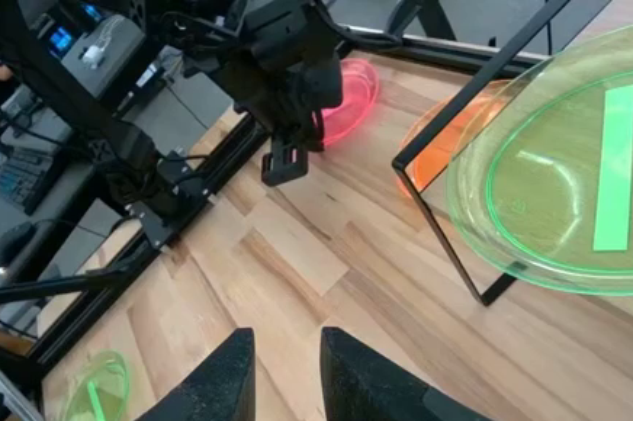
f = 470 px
forward reach from the gripper tips to the round translucent green plate at (581, 179) ... 13.2 centimetres
the round translucent green plate at (581, 179) offset from gripper (L/R) ... right by 15.1 centimetres
the round translucent green plate at (581, 179) up/down offset (gripper frame) ... up by 1.6 centimetres
